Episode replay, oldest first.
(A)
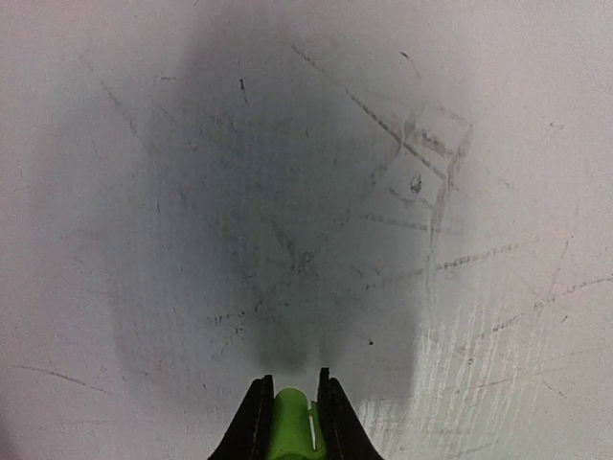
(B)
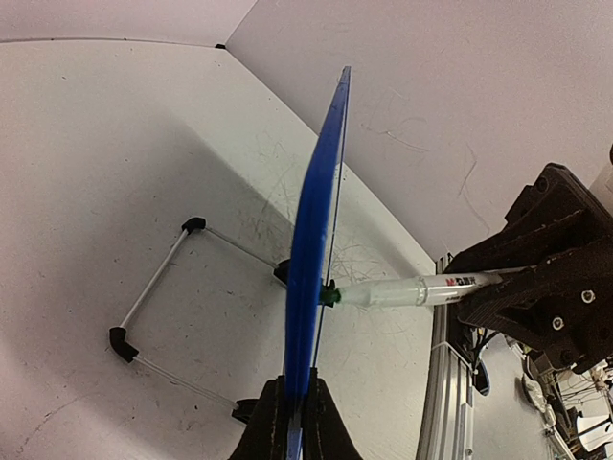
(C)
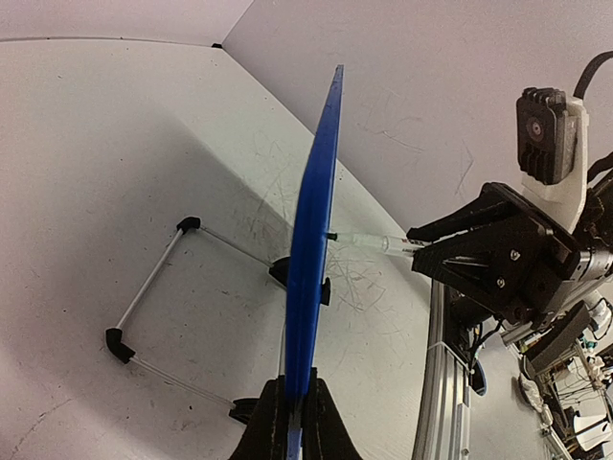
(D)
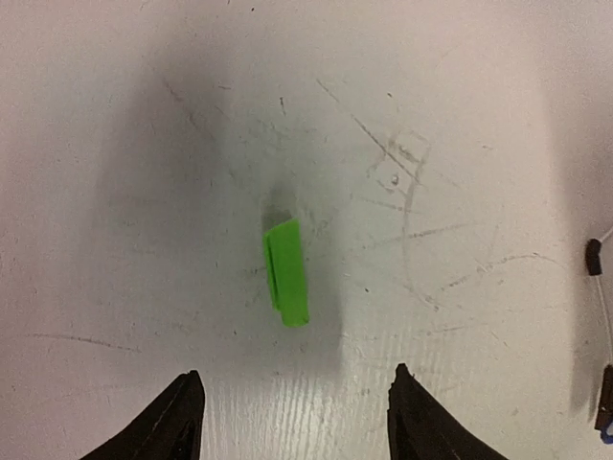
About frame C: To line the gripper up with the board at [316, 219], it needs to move 0.003 m to the right.
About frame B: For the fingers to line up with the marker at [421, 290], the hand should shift 0.039 m to the right.
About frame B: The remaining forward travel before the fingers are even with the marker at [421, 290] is 0.017 m.
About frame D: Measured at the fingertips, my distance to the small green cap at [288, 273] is 0.050 m.
